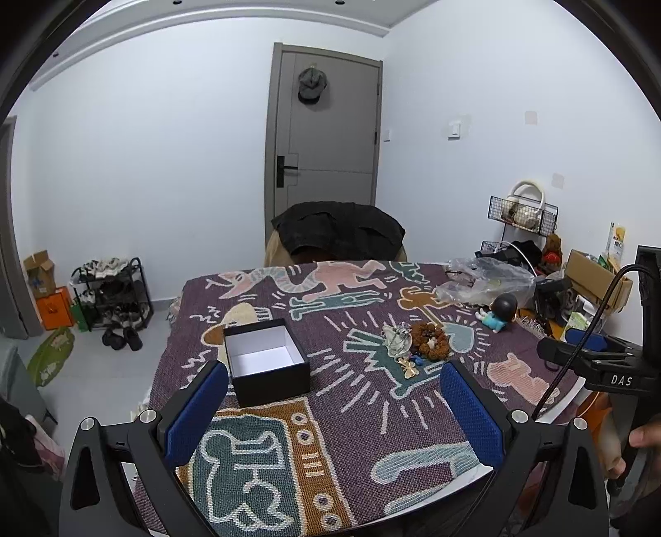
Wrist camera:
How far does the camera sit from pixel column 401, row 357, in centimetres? 40.8
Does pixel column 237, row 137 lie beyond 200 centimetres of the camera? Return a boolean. false
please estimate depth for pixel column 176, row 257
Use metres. 1.644
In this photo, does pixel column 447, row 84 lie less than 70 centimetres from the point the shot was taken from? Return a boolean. false
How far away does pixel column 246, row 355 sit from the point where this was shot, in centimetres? 39.8
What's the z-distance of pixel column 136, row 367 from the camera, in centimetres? 118.2
